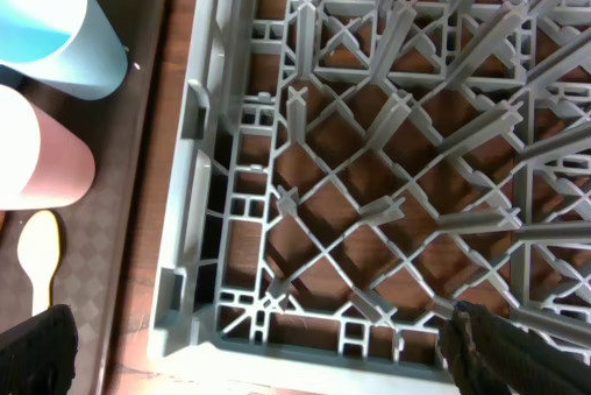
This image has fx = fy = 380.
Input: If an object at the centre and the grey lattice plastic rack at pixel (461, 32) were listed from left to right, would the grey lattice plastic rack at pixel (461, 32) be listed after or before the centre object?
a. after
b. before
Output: a.
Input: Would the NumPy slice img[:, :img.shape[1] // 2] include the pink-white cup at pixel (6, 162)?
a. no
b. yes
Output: b.
